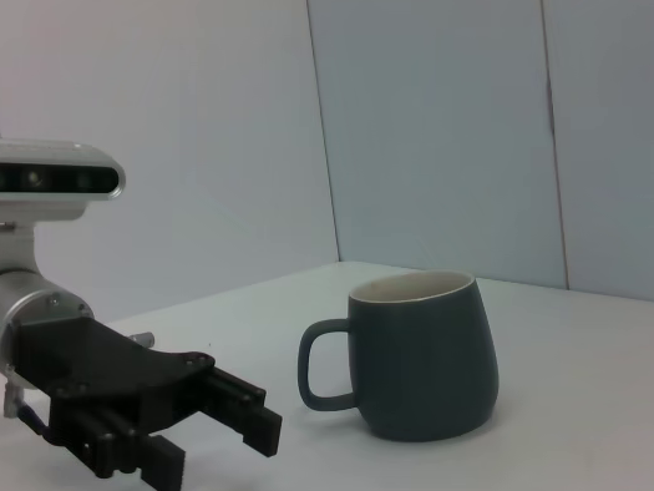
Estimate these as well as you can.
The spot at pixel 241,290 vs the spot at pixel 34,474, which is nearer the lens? The spot at pixel 34,474.
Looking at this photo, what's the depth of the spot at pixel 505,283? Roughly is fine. 0.81 metres.
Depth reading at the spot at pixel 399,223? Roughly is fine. 0.94 metres.
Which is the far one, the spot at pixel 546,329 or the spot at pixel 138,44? The spot at pixel 138,44.
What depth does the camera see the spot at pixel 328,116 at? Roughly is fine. 1.01 metres.
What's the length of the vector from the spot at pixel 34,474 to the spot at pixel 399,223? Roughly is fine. 0.55 metres.
